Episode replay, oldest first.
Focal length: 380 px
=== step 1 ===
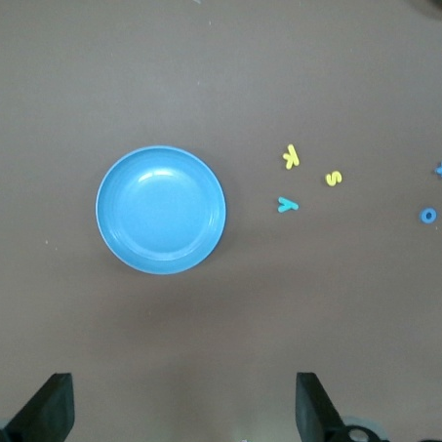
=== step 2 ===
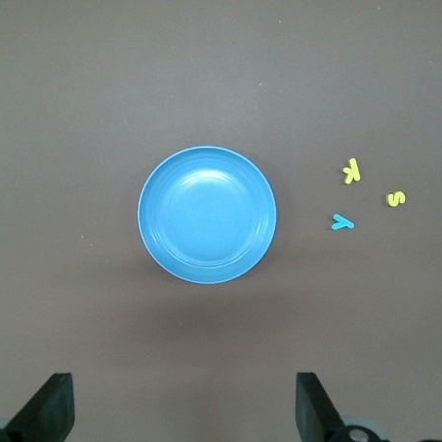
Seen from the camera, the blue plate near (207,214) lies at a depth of 559 mm.
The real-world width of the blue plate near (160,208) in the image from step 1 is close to 197 mm.
